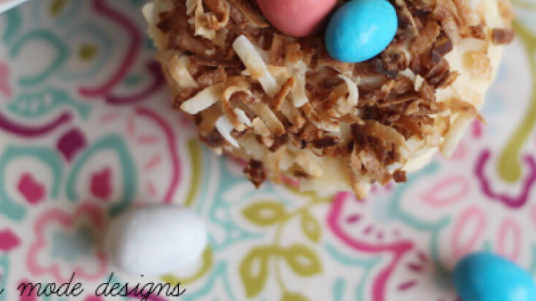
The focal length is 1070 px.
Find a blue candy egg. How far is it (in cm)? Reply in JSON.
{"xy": [360, 29], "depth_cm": 21.4}
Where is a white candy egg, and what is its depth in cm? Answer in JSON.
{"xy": [155, 239], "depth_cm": 24.8}
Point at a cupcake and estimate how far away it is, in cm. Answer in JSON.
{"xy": [321, 37], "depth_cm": 22.6}
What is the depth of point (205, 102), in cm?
22.9
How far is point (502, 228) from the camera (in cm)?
26.7
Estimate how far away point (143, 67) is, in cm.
27.1
